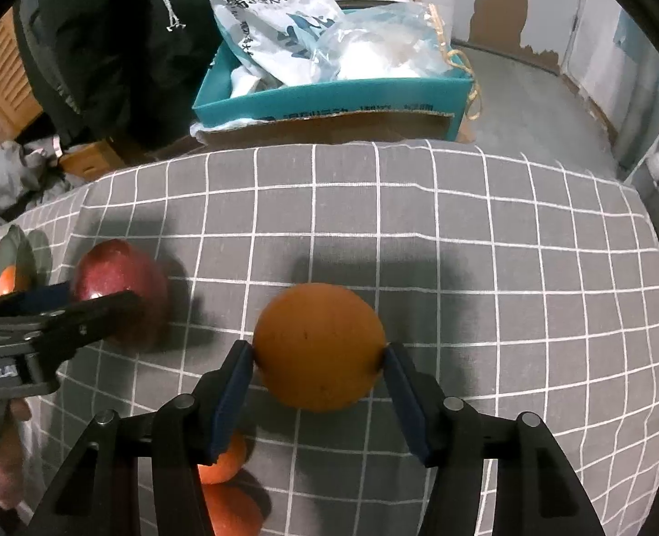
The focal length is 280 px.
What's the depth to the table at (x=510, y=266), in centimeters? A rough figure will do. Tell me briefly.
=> 16 cm.
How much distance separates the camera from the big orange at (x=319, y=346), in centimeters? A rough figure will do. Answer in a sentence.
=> That's 9 cm.
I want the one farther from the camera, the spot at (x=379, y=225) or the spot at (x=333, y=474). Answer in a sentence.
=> The spot at (x=379, y=225) is more distant.
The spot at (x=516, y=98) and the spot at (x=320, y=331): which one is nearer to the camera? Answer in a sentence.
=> The spot at (x=320, y=331) is the nearer one.
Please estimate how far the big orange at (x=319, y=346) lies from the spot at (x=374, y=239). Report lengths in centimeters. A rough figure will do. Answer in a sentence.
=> It comes to 9 cm.
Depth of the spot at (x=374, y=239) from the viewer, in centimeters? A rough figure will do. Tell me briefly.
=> Around 17 cm.
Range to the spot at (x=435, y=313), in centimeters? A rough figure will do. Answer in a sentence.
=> It's about 16 cm away.
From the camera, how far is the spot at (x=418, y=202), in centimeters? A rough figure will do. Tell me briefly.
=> Around 17 cm.
